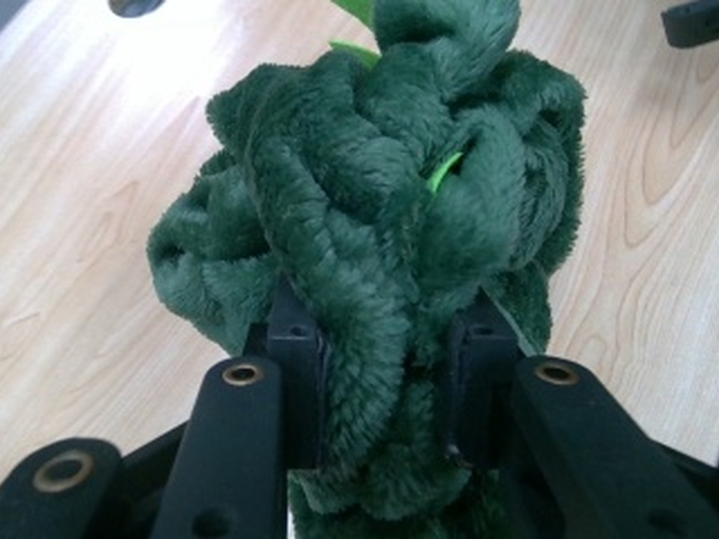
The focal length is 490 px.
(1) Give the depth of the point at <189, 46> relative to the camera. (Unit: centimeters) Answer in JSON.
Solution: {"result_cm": 33.2}
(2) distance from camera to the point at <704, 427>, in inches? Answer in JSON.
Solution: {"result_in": 9.1}
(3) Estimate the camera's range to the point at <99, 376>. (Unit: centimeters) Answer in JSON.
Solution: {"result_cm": 25.7}
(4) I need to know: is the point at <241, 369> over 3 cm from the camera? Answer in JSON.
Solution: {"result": true}
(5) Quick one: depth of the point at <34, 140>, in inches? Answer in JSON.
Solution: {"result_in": 12.4}
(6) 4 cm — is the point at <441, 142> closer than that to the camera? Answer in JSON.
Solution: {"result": false}
